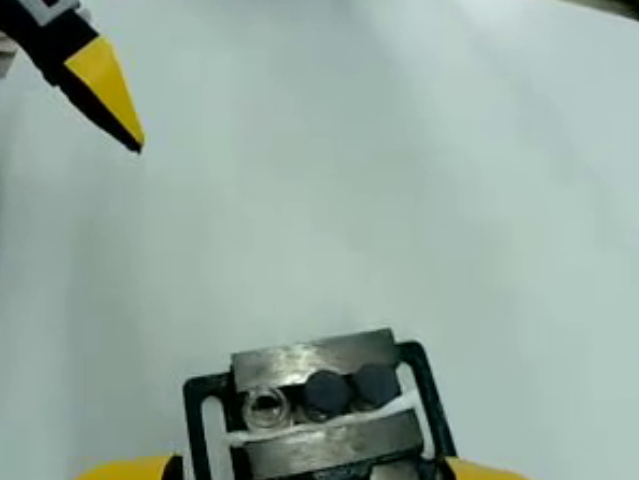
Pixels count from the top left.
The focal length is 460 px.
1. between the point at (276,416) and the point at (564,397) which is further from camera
The point at (564,397)
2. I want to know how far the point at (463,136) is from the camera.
Approx. 0.380 m
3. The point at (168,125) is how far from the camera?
Approx. 0.349 m
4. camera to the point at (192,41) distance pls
Approx. 0.422 m
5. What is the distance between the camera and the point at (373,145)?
Approx. 0.359 m
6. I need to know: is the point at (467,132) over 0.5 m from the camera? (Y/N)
N
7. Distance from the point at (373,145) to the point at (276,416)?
Approx. 0.236 m
